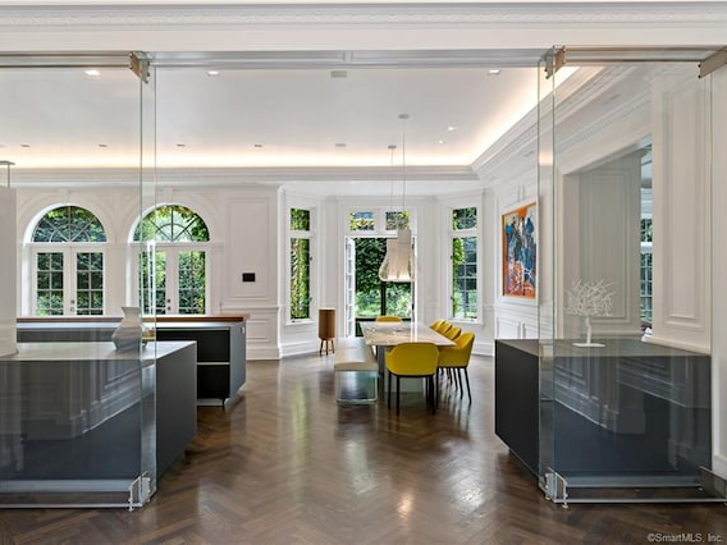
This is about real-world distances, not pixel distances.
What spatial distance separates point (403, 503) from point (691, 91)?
335 centimetres

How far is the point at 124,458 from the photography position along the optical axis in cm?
307

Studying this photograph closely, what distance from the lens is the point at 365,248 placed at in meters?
11.6

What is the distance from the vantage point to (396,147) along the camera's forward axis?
7.31 meters

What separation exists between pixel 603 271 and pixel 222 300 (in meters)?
6.60

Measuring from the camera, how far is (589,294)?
3.37 m

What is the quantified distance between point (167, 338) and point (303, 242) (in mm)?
4645

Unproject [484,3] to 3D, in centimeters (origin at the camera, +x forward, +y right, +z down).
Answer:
(303, 76, -170)

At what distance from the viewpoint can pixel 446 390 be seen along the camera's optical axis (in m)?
6.07

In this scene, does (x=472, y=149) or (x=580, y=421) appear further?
(x=472, y=149)

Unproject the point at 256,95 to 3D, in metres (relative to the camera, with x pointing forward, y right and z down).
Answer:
(5.16, -1.17, -1.94)

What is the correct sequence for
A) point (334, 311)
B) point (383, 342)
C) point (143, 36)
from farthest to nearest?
point (334, 311) > point (383, 342) > point (143, 36)

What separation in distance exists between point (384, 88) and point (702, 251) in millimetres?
3215

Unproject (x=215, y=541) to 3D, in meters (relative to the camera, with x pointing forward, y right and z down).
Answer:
(2.56, -0.81, 1.47)

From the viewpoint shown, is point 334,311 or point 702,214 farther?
point 334,311

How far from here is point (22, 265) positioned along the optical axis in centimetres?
326

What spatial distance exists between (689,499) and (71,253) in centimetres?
459

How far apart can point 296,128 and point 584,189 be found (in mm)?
4013

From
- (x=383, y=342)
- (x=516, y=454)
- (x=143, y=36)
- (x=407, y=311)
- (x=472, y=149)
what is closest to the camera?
(x=143, y=36)

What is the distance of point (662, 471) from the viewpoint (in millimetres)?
3251

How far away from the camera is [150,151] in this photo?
3238 millimetres

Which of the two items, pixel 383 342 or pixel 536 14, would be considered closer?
pixel 536 14

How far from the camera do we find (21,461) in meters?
3.06
